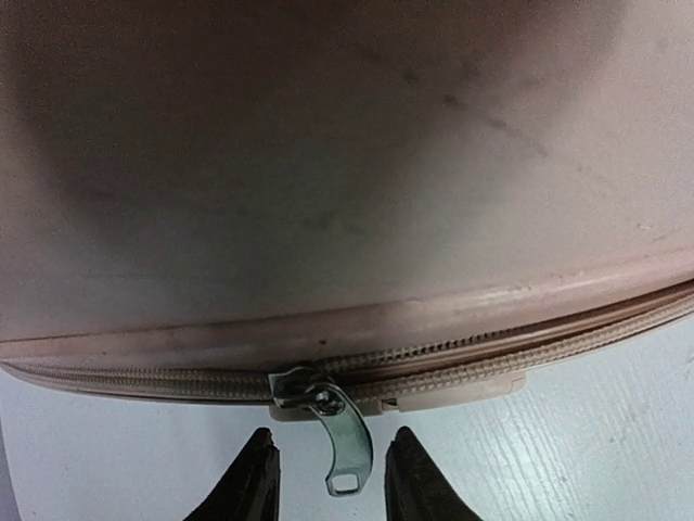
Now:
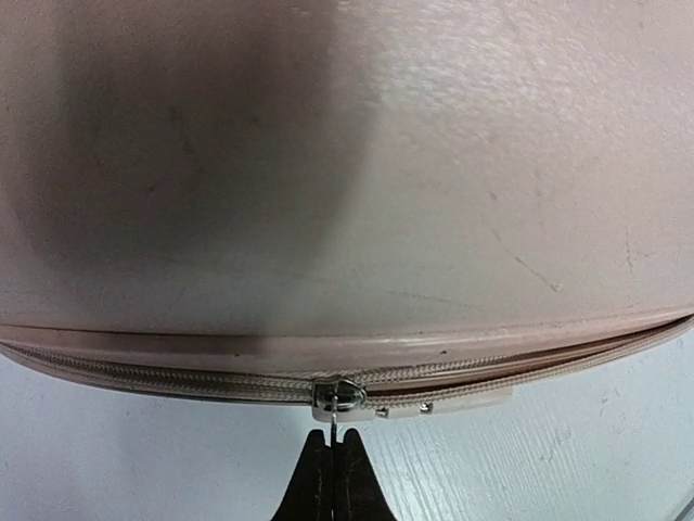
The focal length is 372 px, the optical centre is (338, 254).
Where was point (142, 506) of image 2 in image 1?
[180, 504]
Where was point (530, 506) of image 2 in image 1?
[597, 499]
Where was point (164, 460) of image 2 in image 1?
[195, 460]
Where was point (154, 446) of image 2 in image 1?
[186, 446]
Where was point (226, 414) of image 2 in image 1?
[247, 410]
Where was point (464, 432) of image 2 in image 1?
[512, 415]
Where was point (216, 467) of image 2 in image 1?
hidden
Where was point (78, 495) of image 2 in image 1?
[127, 496]
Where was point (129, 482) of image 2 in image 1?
[167, 482]
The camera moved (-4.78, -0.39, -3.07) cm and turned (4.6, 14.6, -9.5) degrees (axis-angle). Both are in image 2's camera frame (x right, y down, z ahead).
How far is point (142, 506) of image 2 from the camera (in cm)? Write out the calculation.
In image 1: (180, 504)
Lens distortion: too large to triangulate
Depth by eye ≈ 16.7 cm
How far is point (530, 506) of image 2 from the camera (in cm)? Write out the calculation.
In image 1: (597, 499)
Lens distortion: too large to triangulate
Depth by eye ≈ 18.1 cm
